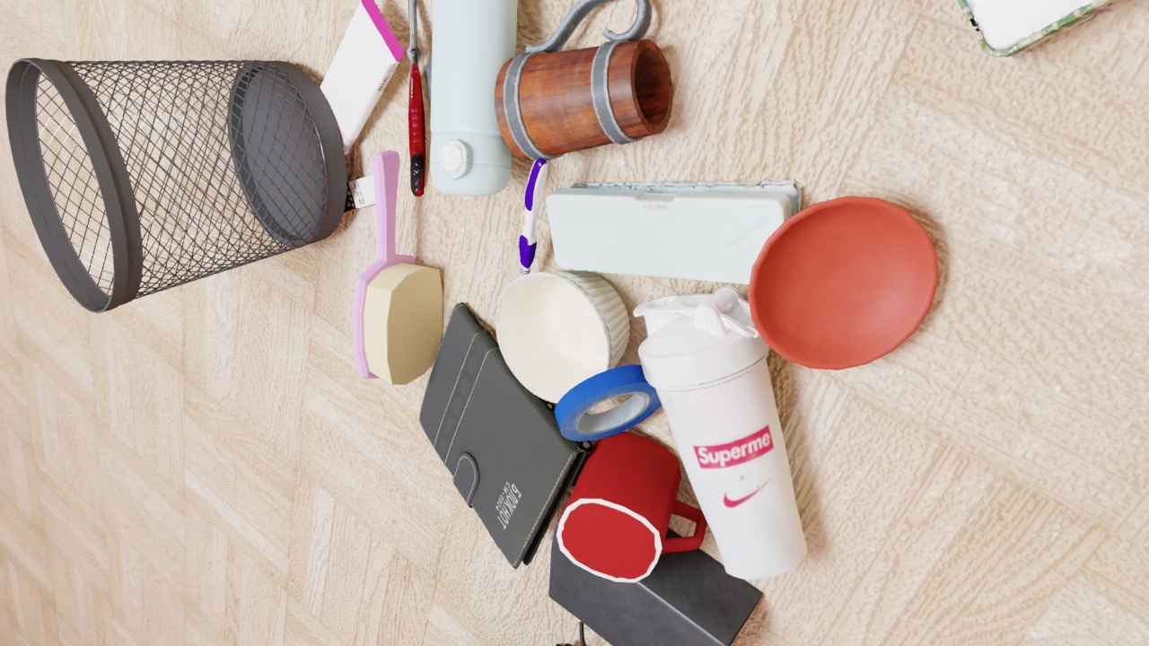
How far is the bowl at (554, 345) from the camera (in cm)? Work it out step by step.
Opposite edges: (496, 336), (629, 336)
Real size parallel to the image plane: about 11.4 cm
Size in pixels = 629 - 496 = 133 px
Focal length: about 820 px
Distance = focal length * real size / size in pixels = 820 * 11.4 / 133 = 70.3 cm
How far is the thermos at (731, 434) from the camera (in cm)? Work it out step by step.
Opposite edges: (679, 295), (792, 569)
Real size parallel to the image plane: about 22.7 cm
Size in pixels = sqrt((792 - 679)^2 + (569 - 295)^2) = 296 px
Distance = focal length * real size / size in pixels = 820 * 22.7 / 296 = 62.9 cm
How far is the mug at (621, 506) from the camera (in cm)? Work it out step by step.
Opposite edges: (630, 431), (630, 583)
Real size parallel to the image plane: about 12.8 cm
Size in pixels = 583 - 431 = 152 px
Distance = focal length * real size / size in pixels = 820 * 12.8 / 152 = 69.1 cm
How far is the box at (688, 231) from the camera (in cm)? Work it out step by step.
Opposite edges: (547, 215), (798, 210)
Real size parallel to the image plane: about 19.1 cm
Size in pixels = sqrt((798 - 547)^2 + (215 - 210)^2) = 251 px
Distance = focal length * real size / size in pixels = 820 * 19.1 / 251 = 62.4 cm
